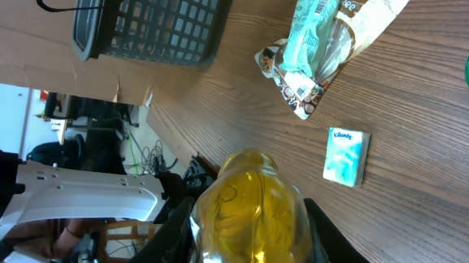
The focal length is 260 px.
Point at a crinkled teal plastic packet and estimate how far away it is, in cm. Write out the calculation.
Location: (317, 10)
Opposite edges: (291, 27), (327, 38)
Size in the image = √((327 − 291)² + (38 − 27)²) = 38 px
Real size ≈ 5.9 cm
Depth = focal length × real size / size in the image = 260 × 5.9 / 38 = 40.4 cm
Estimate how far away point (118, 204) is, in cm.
40.4
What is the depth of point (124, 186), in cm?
40.9
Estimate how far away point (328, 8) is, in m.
0.369
